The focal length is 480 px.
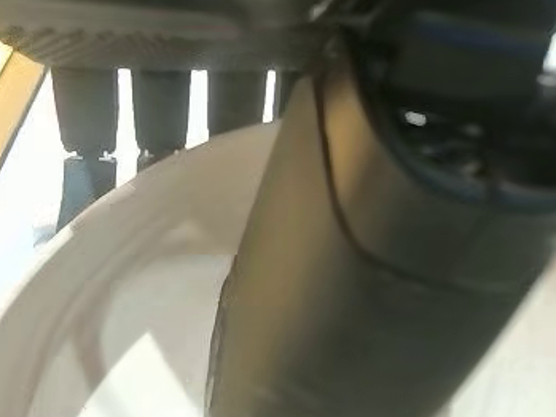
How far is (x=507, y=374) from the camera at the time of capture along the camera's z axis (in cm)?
16.9

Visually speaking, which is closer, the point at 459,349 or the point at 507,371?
the point at 459,349

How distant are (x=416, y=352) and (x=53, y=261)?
0.236 ft

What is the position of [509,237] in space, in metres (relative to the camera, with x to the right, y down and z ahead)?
(0.025, 0.003, 0.059)

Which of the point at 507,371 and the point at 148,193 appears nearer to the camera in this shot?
the point at 148,193

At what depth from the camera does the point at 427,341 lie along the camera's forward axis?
0.224ft

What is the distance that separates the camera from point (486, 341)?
7.3 centimetres

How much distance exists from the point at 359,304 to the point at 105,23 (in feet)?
0.160

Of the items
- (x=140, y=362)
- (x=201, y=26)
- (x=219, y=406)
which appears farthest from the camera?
(x=140, y=362)

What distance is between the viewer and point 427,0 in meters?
0.053

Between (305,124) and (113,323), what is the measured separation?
0.286 ft

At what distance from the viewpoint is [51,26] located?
6.2 cm

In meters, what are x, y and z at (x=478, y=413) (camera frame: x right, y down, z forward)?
(0.065, 0.068, 0.175)

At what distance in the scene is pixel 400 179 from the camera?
0.174 ft

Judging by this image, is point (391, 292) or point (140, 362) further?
point (140, 362)

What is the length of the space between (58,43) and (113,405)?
4.21 inches

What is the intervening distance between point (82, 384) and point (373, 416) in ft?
0.279

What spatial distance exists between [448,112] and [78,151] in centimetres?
9.2

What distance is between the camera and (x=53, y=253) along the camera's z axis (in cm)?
9.6

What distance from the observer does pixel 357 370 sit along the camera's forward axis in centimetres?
7.2

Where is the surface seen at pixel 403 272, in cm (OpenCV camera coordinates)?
(1.4, 0.7, 6.0)

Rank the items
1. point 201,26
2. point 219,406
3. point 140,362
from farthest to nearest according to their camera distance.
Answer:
point 140,362 → point 219,406 → point 201,26

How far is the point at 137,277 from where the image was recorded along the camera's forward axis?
0.120 m
